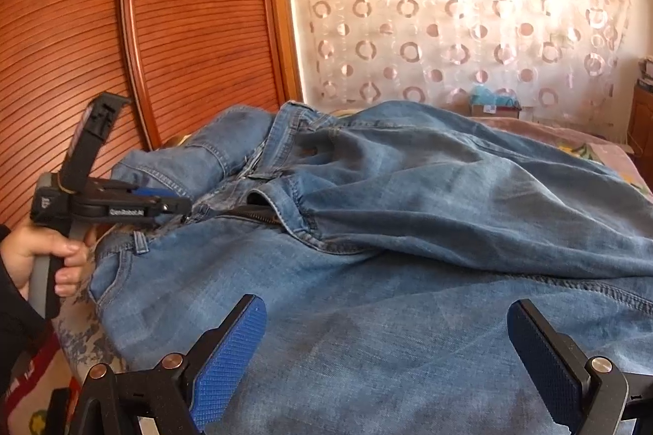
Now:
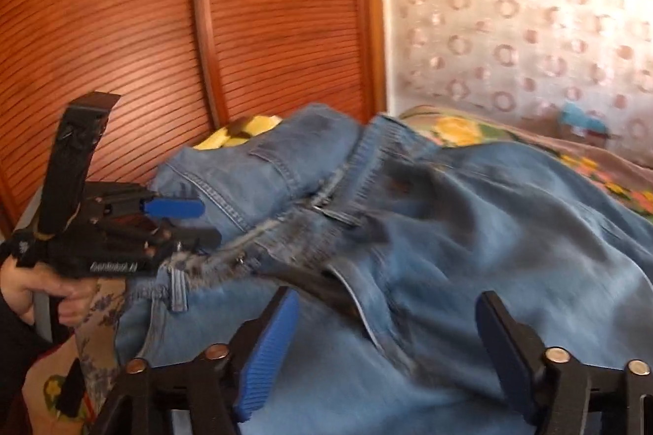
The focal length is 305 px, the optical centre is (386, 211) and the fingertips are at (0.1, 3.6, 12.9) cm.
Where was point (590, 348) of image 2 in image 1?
[469, 213]
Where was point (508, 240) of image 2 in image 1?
[390, 161]
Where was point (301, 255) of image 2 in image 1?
[233, 205]
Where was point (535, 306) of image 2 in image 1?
[415, 193]
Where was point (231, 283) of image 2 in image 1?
[181, 229]
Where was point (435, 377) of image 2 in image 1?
[337, 245]
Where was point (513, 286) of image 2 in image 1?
[395, 182]
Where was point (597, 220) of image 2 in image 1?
[472, 140]
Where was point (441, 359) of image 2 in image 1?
[342, 234]
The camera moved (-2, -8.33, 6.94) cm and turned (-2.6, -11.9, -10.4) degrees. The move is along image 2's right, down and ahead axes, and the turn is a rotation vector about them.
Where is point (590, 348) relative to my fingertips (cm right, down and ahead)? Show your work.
Match in image 1: (469, 213)
Lens distortion: too large to triangulate
Depth by eye ≈ 15.3 cm
Right of the camera ≈ 13.6 cm
Down from the camera ≈ 9.1 cm
From the fingertips = (right, down, depth) - fingertips = (13.6, 9.1, 15.3) - (0.1, 3.6, 12.9) = (13.5, 5.5, 2.4) cm
Is that point where the fingertips would close? no
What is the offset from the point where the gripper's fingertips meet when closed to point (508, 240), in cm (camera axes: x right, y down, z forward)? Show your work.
Match in image 1: (390, 161)
Lens distortion: small
Without the rotation = (390, 161) rotated by (2.6, 11.9, 10.4) degrees = (465, 153)
Shift in y = 153 - 240 = -87 px
Pixels from centre = 153 - 211 = -58 px
Depth = (focal length × move down - pixels from centre × move ahead) / shift = (305 × (-8.33) - (-58) × 6.94) / (-87) = (-2540.65 - (-402.52)) / (-87) = -2138.13 / (-87) = 24.6 cm
Right of the camera ≈ 10.5 cm
Down from the camera ≈ 2.4 cm
From the fingertips = (right, down, depth) - fingertips = (10.5, 2.4, 24.6) - (0.1, 3.6, 12.9) = (10.4, -1.2, 11.7) cm
Is that point where the fingertips would close? no
